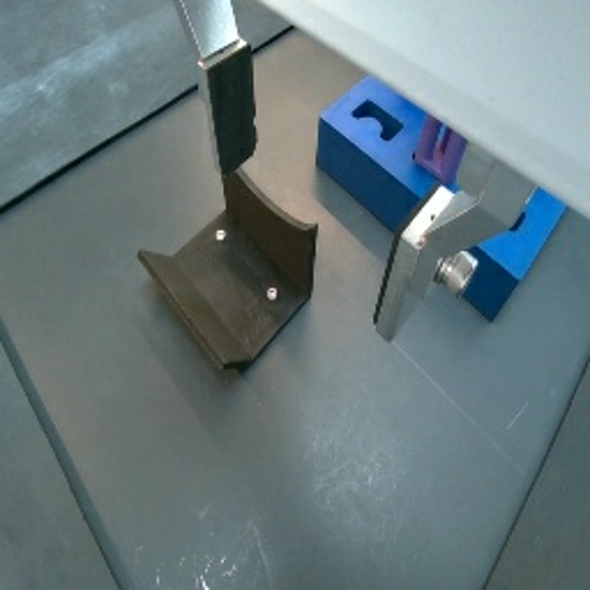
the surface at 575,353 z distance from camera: 322mm
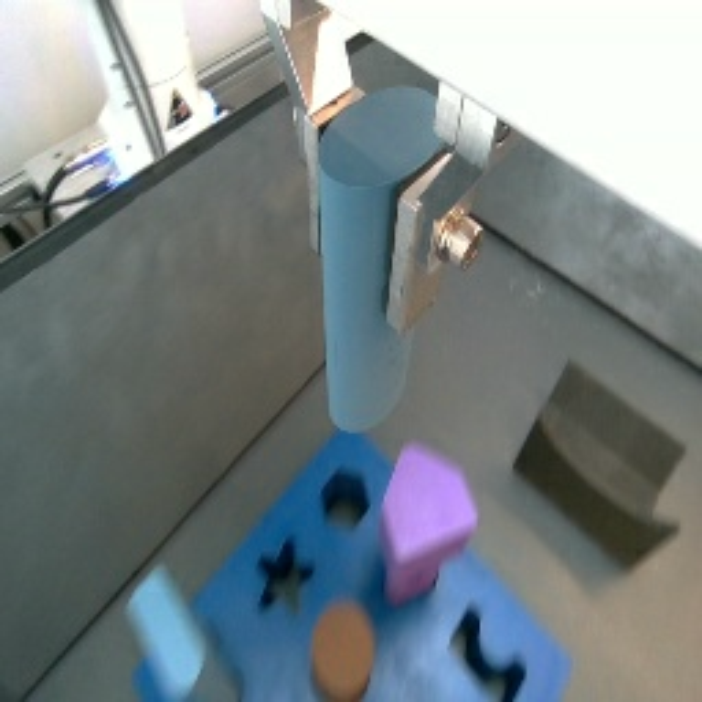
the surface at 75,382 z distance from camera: 360mm
